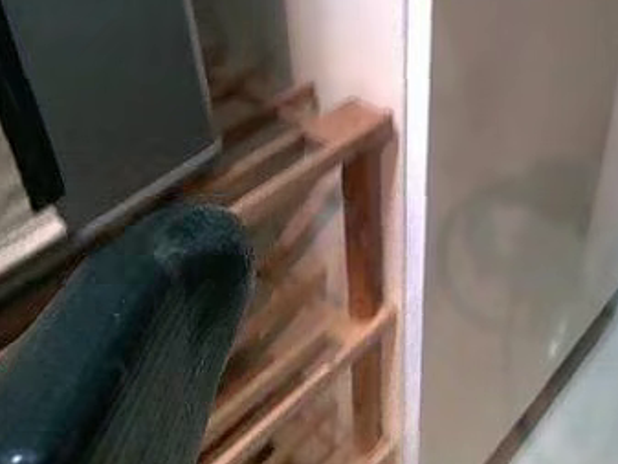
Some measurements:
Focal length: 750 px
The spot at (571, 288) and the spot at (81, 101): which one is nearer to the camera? The spot at (81, 101).
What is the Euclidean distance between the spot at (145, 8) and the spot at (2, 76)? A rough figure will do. 7 cm.
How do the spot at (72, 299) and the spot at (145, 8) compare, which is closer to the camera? The spot at (72, 299).
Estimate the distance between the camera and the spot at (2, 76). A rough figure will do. 30 cm.
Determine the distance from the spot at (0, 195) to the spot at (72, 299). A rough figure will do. 26 cm.
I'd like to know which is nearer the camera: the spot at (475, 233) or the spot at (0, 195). The spot at (0, 195).
